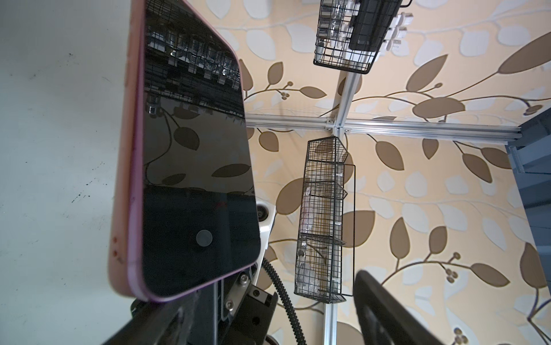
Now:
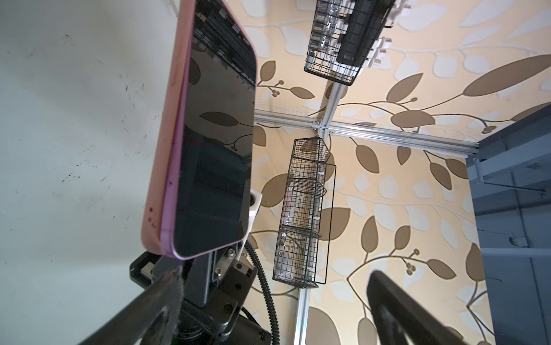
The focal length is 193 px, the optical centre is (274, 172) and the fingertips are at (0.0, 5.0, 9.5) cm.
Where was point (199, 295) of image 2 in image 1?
[206, 341]
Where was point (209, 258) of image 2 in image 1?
[214, 292]
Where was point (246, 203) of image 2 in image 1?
[255, 221]
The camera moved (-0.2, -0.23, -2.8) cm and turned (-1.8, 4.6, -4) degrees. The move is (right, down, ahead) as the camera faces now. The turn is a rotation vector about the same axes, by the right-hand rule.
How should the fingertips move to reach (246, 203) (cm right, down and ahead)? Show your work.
In image 1: (255, 221)
Lens distortion: small
Without the rotation = (255, 221) rotated by (1.8, -4.6, 4) degrees = (236, 213)
Parallax in x = 236 - 246 = -10 px
Pixels from centre = 236 - 274 = -38 px
Depth = (focal length * move right - pixels from centre * move ahead) / parallax = (193 * (-0.2) - (-38) * (-2.8)) / (-10) = (-38.6 - 106.4) / (-10) = -145 / (-10) = 14.5 cm
Right of the camera = (x - centre x) * depth / focal length = (246 - 274) * 14.5 / 193 = -2.1 cm
Down from the camera = (y - centre y) * depth / focal length = (203 - 172) * 14.5 / 193 = 2.3 cm
Offset = (right, down, depth) - fingertips = (-2.1, 2.3, 14.5) - (0.0, 5.0, 9.5) = (-2.1, -2.7, 5.0) cm
Would closing now pinch that exact spot? no
